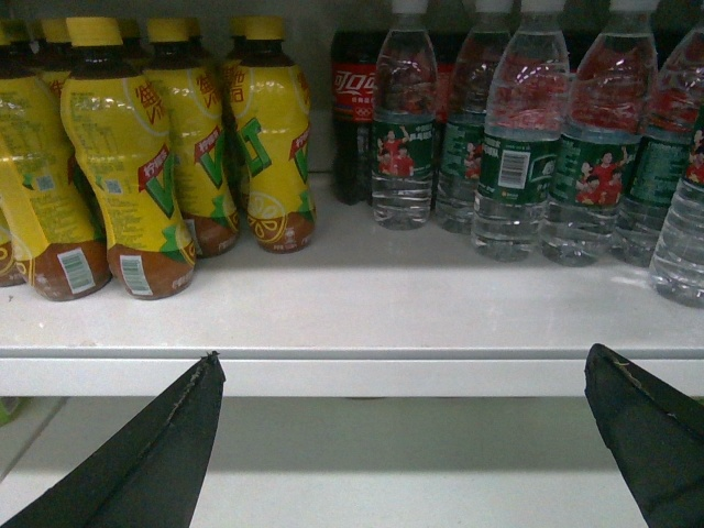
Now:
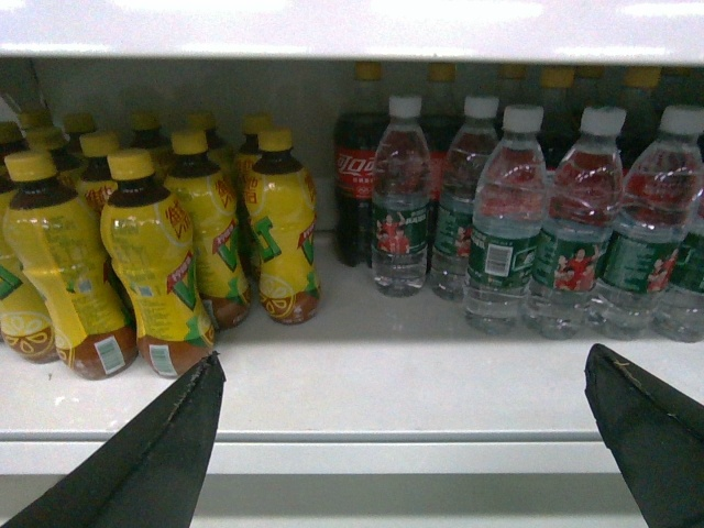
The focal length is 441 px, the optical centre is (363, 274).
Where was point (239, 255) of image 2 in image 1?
[224, 170]
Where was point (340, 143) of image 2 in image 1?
[337, 59]
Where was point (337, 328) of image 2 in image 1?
[333, 256]
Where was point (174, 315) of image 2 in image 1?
[148, 219]
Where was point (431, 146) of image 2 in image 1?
[438, 58]
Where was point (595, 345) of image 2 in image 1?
on the gripper
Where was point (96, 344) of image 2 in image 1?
[59, 256]
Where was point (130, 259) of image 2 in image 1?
[94, 143]
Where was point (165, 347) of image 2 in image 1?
[138, 258]
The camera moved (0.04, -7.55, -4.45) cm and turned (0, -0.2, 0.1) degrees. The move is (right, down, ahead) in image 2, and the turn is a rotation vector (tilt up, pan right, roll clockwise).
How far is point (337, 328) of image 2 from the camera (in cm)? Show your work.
In image 1: (333, 256)
Lens distortion: small
Without the rotation = (333, 256) rotated by (0, 0.2, -0.1) degrees = (335, 256)
Disparity in y = 256 − 328 = -72 px
Pixels from centre = 256 − 274 = -18 px
Depth = (focal length × move down − pixels from centre × move ahead) / disparity = (441 × (-7.55) − (-18) × (-4.45)) / (-72) = (-3329.55 − 80.1) / (-72) = -3409.65 / (-72) = 47.4 cm
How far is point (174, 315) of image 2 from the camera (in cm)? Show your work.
In image 1: (148, 219)
Lens distortion: small
Without the rotation = (148, 219) rotated by (0, 0.2, -0.1) degrees = (150, 219)
Disparity in y = 219 − 315 = -96 px
Pixels from centre = 219 − 274 = -55 px
Depth = (focal length × move down − pixels from centre × move ahead) / disparity = (441 × (-7.55) − (-55) × (-4.45)) / (-96) = (-3329.55 − 244.75) / (-96) = -3574.3 / (-96) = 37.2 cm
